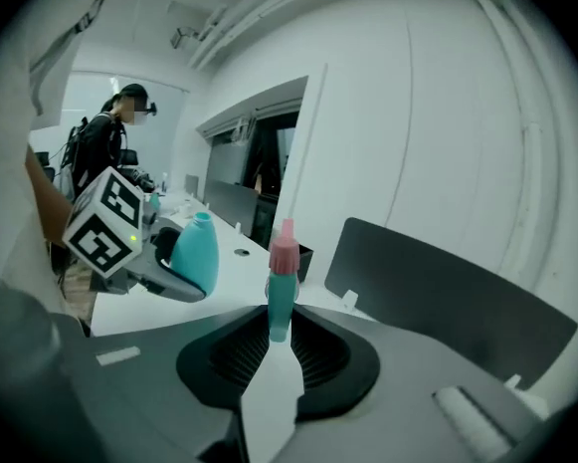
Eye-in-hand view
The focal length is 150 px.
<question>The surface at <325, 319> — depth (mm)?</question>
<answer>80mm</answer>
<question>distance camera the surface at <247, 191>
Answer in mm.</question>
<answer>697mm</answer>
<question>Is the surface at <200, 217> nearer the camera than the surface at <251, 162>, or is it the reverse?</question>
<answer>The surface at <200, 217></answer>
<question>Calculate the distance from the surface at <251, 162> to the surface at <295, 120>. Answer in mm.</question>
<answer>568mm</answer>
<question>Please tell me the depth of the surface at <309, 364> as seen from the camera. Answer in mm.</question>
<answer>78mm</answer>
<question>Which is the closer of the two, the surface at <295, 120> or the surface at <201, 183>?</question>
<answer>The surface at <295, 120></answer>
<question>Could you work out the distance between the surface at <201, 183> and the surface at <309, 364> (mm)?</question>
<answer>2708mm</answer>
